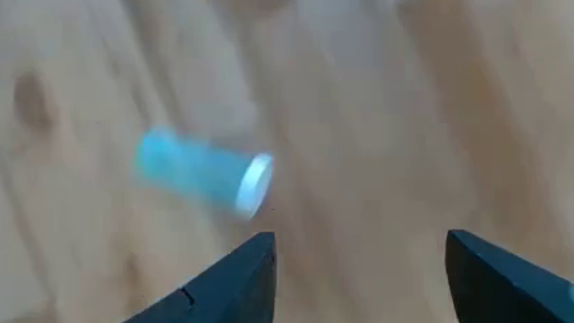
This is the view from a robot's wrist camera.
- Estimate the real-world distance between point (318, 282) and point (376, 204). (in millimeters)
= 50
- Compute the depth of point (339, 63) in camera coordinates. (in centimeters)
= 23.0
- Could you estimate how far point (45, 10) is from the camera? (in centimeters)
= 24.8
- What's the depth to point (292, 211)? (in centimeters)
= 22.6
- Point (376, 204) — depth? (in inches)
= 8.7
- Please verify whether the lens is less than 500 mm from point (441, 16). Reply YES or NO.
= YES
